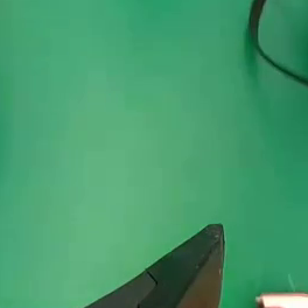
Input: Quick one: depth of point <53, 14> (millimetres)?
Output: roughly 317 mm
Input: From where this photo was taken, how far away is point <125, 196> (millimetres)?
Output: roughly 264 mm
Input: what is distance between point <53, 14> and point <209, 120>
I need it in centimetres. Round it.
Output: roughly 14 cm
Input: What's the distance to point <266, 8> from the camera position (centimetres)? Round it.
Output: roughly 32 cm
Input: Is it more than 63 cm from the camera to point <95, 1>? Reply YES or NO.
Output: NO
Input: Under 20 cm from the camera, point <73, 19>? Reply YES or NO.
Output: NO
